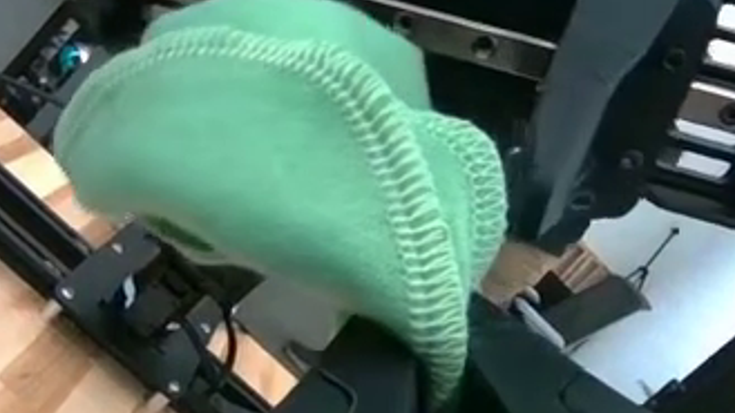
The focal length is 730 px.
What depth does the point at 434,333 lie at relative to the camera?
8.2 cm

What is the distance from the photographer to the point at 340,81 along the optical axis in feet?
0.297

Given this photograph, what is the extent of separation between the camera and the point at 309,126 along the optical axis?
0.091 m

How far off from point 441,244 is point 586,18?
0.089 m

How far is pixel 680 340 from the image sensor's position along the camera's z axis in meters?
4.150

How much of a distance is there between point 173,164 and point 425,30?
3.88 inches

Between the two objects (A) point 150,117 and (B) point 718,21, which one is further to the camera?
(B) point 718,21

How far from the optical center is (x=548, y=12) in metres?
0.177

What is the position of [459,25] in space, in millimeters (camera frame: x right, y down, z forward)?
(22, -44, 175)

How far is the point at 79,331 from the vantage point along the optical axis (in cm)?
56.7

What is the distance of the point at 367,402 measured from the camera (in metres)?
0.067

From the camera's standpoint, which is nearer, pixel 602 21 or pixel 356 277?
pixel 356 277

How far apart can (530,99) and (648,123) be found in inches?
1.20

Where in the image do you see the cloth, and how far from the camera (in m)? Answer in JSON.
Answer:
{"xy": [269, 161], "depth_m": 0.092}

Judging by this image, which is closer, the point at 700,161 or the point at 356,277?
the point at 356,277

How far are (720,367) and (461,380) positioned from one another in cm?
56.5

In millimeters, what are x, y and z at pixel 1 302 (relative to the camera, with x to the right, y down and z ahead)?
(-267, 70, 525)

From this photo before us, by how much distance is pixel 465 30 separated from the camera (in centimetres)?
17.6
